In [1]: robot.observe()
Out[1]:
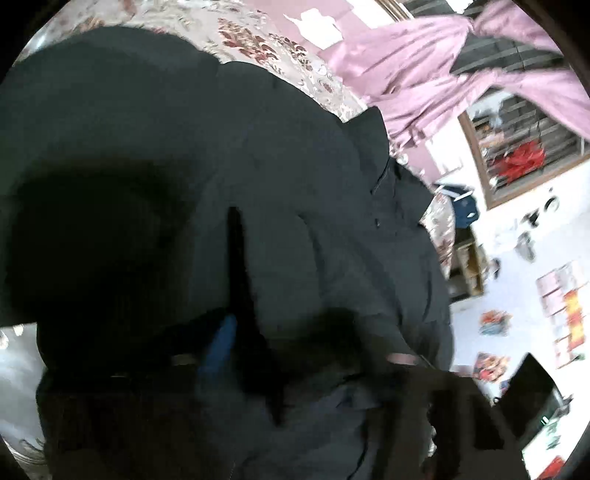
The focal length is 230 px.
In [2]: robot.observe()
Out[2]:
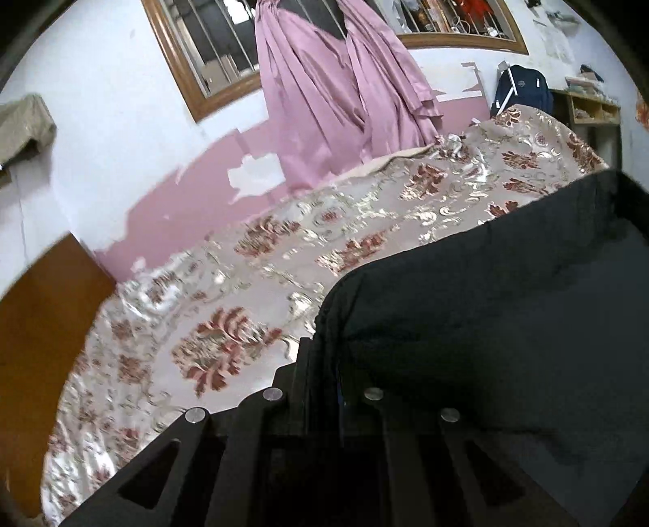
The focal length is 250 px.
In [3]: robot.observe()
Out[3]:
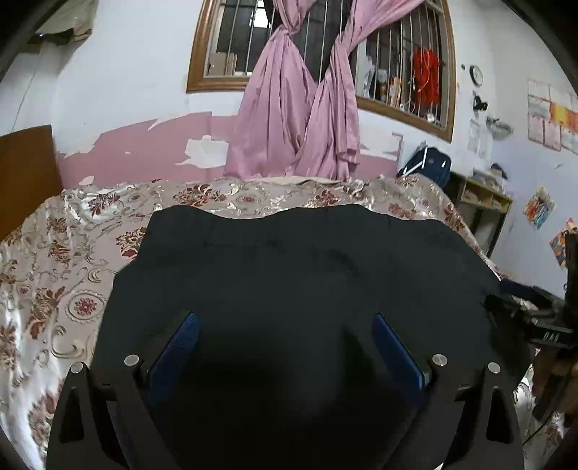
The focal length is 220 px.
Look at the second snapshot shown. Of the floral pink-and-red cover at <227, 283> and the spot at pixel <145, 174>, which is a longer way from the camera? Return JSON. {"result": "spot at pixel <145, 174>"}
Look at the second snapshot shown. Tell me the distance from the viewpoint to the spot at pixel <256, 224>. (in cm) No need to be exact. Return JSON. {"result_cm": 71}
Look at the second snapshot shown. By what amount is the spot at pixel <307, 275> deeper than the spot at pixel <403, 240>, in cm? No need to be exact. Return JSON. {"result_cm": 7}
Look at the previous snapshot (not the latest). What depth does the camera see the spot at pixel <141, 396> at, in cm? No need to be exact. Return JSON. {"result_cm": 40}
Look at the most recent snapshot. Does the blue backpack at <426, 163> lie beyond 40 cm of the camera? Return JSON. {"result": true}
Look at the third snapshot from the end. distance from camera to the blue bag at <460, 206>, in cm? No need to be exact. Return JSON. {"result_cm": 109}
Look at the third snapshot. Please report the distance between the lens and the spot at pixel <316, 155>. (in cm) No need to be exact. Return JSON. {"result_cm": 104}
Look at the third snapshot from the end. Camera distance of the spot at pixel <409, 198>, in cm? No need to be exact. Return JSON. {"result_cm": 32}
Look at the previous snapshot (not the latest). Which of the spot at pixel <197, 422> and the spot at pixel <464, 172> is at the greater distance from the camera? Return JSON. {"result": "spot at pixel <464, 172>"}
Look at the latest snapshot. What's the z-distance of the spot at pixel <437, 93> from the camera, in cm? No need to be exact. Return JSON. {"result_cm": 100}
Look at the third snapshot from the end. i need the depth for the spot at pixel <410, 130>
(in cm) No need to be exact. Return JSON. {"result_cm": 92}
